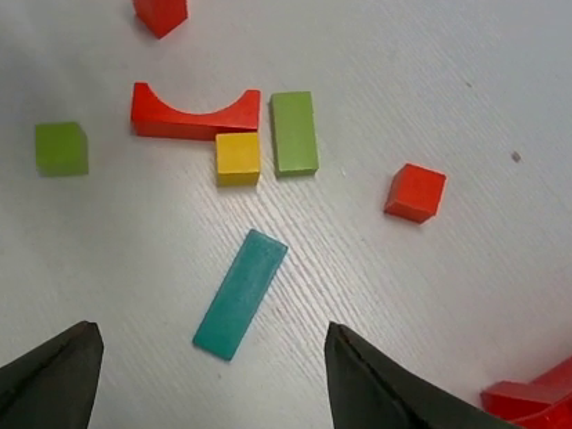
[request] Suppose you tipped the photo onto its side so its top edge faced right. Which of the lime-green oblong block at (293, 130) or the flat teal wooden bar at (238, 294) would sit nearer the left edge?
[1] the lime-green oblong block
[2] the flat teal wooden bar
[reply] 2
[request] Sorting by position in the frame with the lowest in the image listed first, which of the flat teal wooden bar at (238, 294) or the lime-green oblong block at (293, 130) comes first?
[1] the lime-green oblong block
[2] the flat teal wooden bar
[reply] 2
